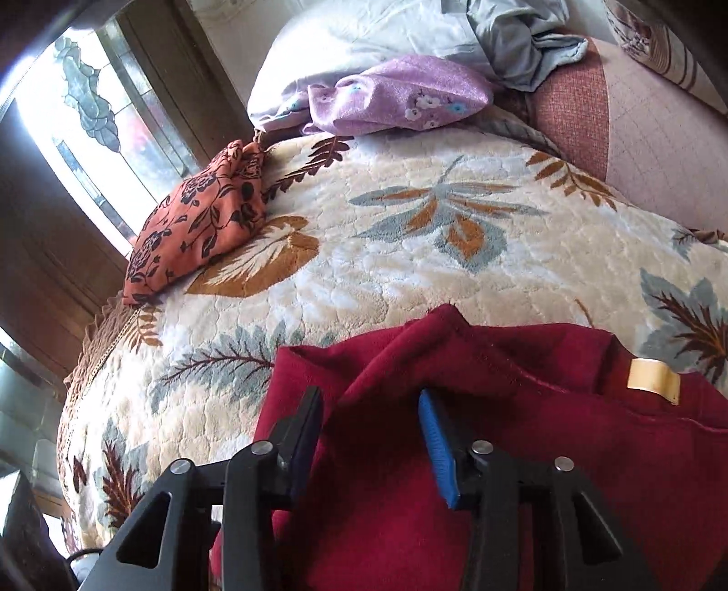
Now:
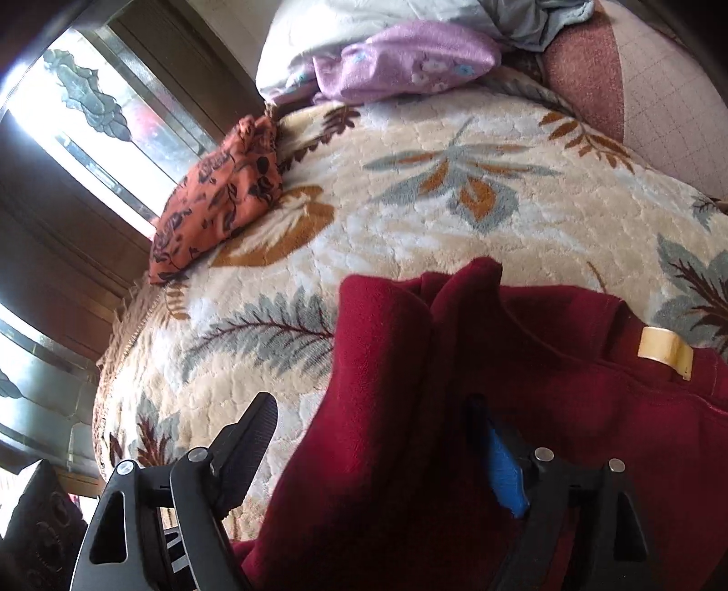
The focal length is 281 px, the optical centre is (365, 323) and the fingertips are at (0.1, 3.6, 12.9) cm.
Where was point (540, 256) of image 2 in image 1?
[529, 294]
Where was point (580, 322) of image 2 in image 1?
[571, 358]
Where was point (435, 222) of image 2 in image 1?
[423, 260]
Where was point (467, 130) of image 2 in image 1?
[456, 169]
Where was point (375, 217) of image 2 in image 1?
[361, 252]
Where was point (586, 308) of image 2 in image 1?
[576, 344]
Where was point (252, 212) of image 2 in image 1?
[233, 239]
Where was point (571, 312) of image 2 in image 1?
[561, 348]
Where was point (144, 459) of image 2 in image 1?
[109, 489]
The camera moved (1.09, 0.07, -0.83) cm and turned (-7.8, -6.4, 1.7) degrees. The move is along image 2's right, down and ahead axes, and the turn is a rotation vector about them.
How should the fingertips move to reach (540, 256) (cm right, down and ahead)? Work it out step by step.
In image 1: (529, 294)
Lens distortion: too large to triangulate
Depth ≈ 15.2 cm
Right of the camera ≈ 11.2 cm
Down from the camera ≈ -4.3 cm
Offset = (right, down, depth) − fingertips = (11.2, -4.3, 15.2) − (0.1, 3.6, 12.9) = (11.1, -7.9, 2.3) cm
Would the fingertips close on that exact spot? no
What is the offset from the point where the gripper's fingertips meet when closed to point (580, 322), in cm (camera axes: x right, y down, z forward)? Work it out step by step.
In image 1: (571, 358)
Lens distortion: large, but it has little effect on this depth
With the camera's turn undone = (571, 358) rotated by (7.8, 6.4, -1.7) degrees = (623, 314)
Shift in x = 623 − 580 = 43 px
Pixels from centre = 623 − 365 = 258 px
Depth = (focal length × move right − pixels from centre × move ahead) / shift = (281 × 1.09 − 258 × (-0.83)) / 43 = (306.29 − (-214.14)) / 43 = 520.43 / 43 = 12.1 cm
Right of the camera ≈ 11.8 cm
Down from the camera ≈ -0.1 cm
Offset = (right, down, depth) − fingertips = (11.8, -0.1, 12.1) − (0.1, 3.6, 12.9) = (11.7, -3.7, -0.8) cm
Would the fingertips close on that exact spot? no
